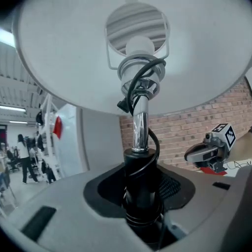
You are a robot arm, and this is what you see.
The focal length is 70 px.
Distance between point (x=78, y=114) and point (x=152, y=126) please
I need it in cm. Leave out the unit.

70.0

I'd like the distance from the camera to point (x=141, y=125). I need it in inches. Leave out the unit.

3.0

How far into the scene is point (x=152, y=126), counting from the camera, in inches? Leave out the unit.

31.6

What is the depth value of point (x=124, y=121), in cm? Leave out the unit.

95.2

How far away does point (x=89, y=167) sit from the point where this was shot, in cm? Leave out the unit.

43.4

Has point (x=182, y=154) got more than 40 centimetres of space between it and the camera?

yes

